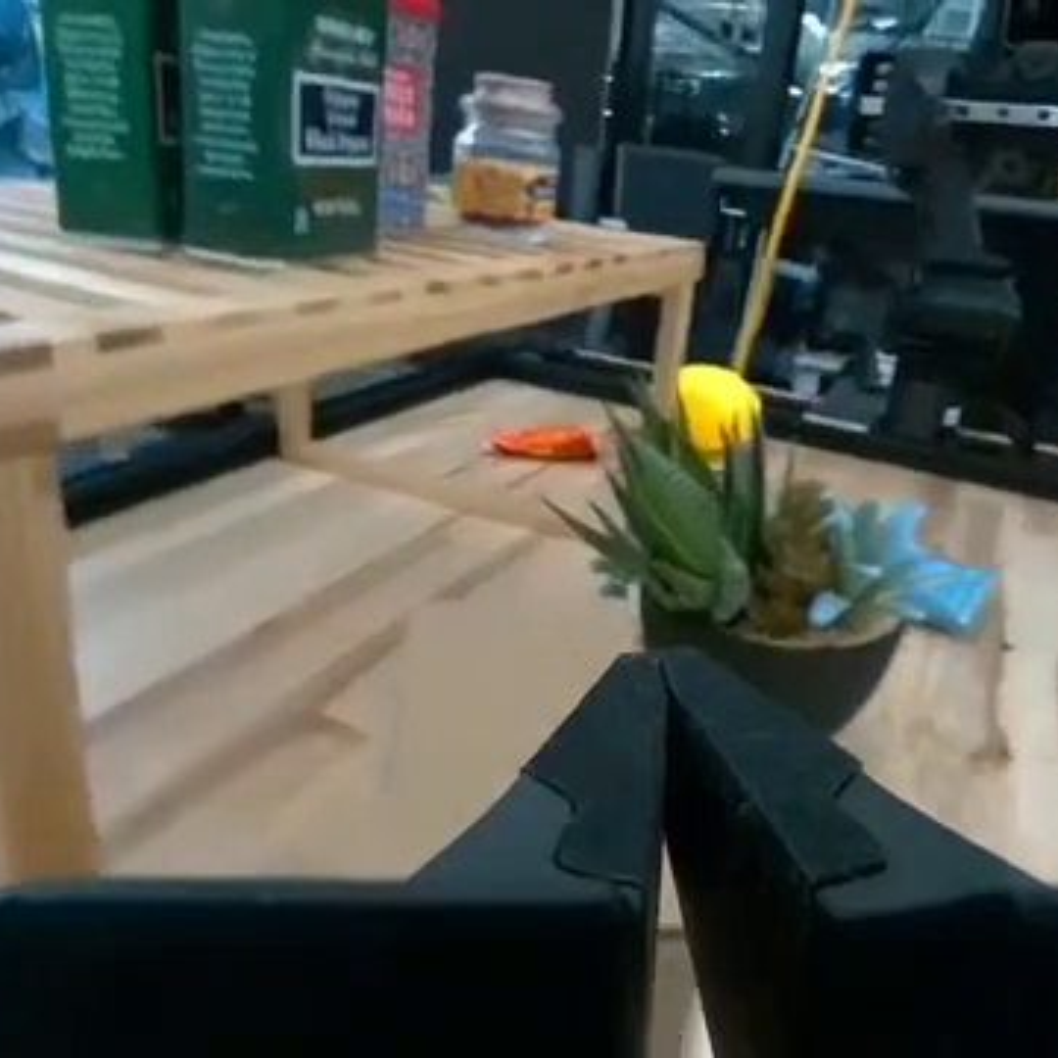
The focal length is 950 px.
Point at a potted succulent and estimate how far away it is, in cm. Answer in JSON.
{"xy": [777, 577], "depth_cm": 32.9}
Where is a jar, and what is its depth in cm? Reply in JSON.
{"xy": [509, 151], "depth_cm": 36.2}
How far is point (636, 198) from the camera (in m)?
2.69
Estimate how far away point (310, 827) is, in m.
0.32
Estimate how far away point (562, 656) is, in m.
0.44
